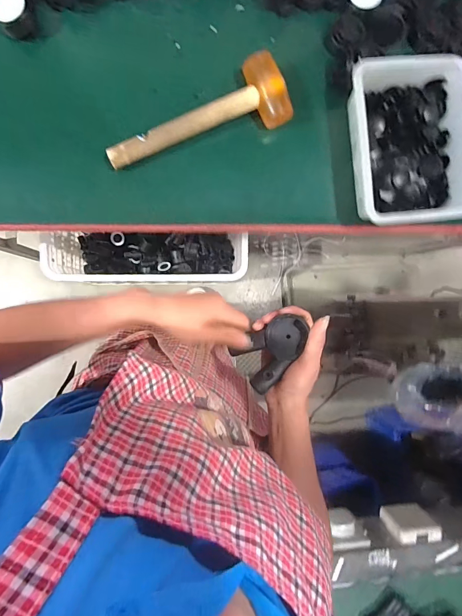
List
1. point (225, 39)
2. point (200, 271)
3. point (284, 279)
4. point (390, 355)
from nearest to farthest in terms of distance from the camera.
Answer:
point (225, 39)
point (390, 355)
point (200, 271)
point (284, 279)

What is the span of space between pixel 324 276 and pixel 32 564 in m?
1.316

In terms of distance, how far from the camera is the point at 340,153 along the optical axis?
54.5 centimetres

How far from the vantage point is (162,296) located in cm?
39.2

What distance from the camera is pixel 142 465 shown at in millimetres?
227

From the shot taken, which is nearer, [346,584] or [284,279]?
[346,584]

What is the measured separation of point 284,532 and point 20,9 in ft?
2.294

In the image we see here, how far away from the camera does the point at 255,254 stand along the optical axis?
1.392 metres

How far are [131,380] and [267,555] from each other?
16.0 centimetres

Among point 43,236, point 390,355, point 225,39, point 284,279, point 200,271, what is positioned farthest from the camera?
point 284,279

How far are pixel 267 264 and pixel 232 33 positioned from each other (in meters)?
0.922

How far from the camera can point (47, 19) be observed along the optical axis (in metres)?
0.508

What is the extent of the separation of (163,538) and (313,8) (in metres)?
0.715

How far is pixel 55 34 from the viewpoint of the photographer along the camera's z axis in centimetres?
51.8

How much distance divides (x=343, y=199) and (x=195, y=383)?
0.382 m

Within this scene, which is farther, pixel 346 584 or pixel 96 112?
pixel 346 584

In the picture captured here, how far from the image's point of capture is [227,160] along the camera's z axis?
1.744ft

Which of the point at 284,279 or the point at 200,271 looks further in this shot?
the point at 284,279

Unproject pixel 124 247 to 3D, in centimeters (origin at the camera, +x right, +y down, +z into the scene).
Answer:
(-37.5, -21.3, 119.5)

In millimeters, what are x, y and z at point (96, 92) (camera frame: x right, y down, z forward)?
(-210, -337, 532)

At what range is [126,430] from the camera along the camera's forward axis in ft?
0.813

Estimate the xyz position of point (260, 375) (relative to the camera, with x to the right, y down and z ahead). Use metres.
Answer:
(0.037, 0.083, 0.420)

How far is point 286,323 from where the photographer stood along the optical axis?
42.0 cm
